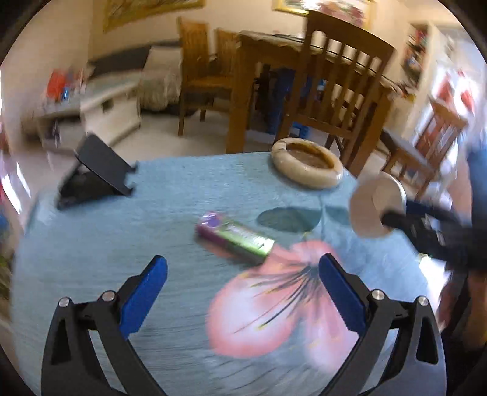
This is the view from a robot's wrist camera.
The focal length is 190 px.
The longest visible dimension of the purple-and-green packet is 8.0 centimeters.
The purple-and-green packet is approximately 3.1 centimeters in width.
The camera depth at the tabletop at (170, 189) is 23.9 centimeters.
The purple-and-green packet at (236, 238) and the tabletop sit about 11.9 centimeters from each other.
